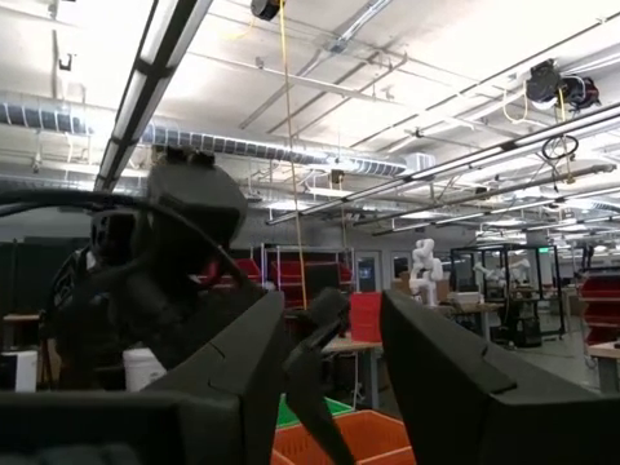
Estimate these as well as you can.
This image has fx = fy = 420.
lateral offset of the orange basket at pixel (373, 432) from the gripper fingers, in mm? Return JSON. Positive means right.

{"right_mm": 82}

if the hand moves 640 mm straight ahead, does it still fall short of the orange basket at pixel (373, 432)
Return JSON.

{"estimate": false}

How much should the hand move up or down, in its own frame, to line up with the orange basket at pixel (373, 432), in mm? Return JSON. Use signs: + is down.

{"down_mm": 316}

